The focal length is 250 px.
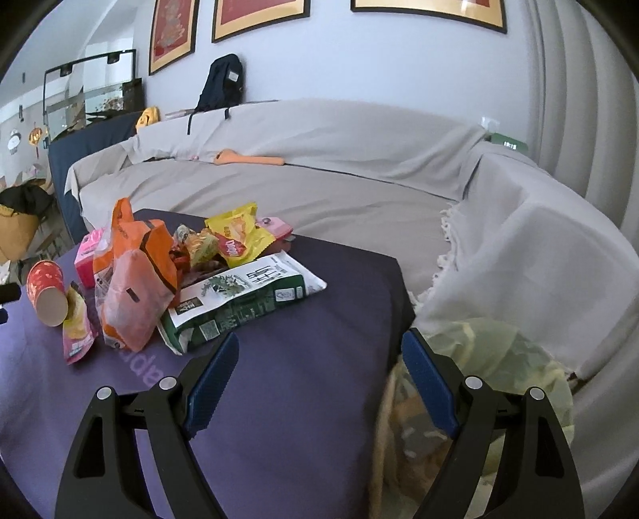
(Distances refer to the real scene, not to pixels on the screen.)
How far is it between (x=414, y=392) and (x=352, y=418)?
54mm

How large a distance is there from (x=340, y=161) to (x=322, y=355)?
0.81m

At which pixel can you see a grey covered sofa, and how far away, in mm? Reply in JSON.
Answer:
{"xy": [340, 176], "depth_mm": 763}

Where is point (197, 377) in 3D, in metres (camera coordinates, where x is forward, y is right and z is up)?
(0.072, -0.042, -0.038)

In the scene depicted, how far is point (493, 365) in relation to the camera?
205 millimetres

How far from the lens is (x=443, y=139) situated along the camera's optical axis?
2.180 feet

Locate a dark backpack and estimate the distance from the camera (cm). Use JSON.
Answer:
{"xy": [222, 84], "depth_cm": 97.5}

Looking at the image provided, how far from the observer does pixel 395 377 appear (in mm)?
197

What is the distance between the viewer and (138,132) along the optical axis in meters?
1.38

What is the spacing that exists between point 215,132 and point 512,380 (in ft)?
4.64

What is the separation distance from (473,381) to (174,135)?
1.72 m

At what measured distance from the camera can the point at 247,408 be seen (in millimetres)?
154

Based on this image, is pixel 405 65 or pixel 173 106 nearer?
pixel 405 65

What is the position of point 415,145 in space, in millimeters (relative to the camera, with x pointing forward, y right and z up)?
(718, 325, 419)

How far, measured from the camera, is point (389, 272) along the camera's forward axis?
1.030ft

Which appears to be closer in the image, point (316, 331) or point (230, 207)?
point (316, 331)

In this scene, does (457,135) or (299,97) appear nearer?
(457,135)

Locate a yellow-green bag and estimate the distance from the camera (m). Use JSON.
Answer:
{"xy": [509, 363], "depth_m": 0.209}

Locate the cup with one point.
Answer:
(46, 292)

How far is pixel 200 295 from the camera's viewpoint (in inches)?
8.22

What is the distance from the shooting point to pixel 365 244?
0.44 meters
